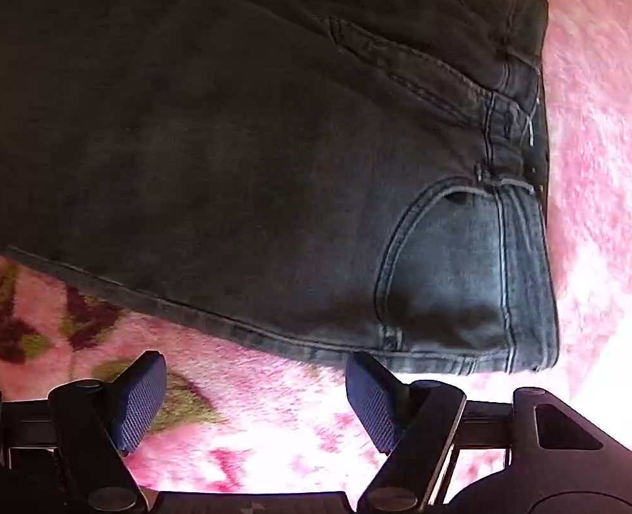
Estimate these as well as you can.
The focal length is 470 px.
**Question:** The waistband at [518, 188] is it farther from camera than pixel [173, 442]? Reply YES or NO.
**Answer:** YES

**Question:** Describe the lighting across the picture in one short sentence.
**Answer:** The light is uneven, with the right side bright and washed out and the upper left much darker.

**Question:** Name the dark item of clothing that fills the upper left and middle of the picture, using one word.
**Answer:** Jeans

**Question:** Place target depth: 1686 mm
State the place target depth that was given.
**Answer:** The place target depth is 1686 mm.

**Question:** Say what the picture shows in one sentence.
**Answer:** A pair of dark grey jeans lies on a fluffy pink floral blanket, with two gripper fingers visible along the bottom edge.

